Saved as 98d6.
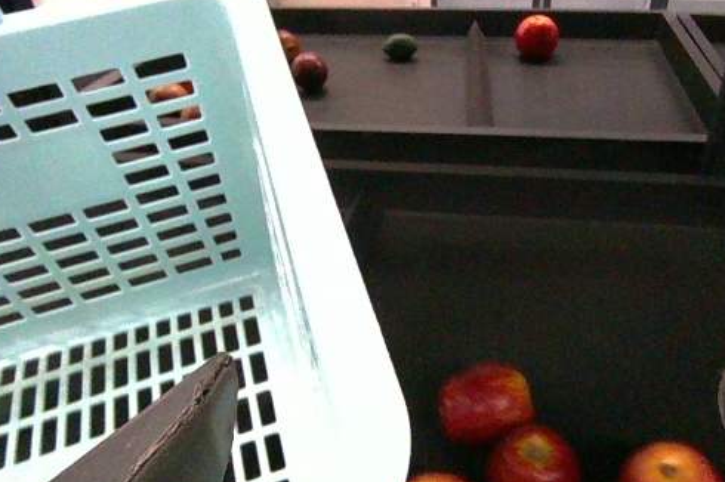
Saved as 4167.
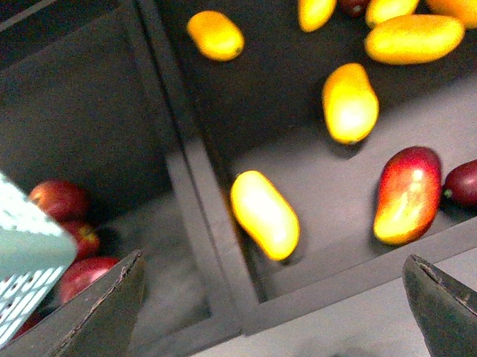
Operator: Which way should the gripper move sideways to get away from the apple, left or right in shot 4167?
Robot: right
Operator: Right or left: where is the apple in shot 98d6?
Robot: right
